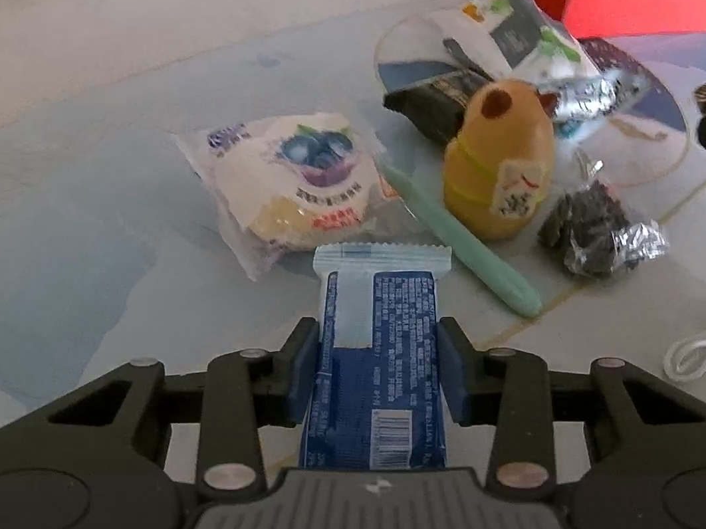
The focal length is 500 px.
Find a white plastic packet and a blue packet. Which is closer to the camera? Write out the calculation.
White plastic packet: at (290, 183), depth ≈ 18.8 cm
Blue packet: at (375, 414), depth ≈ 12.5 cm
Depths: 12.5 < 18.8
Closer to the camera: blue packet
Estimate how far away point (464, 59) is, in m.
0.333
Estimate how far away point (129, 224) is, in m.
0.220
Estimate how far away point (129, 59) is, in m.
0.327
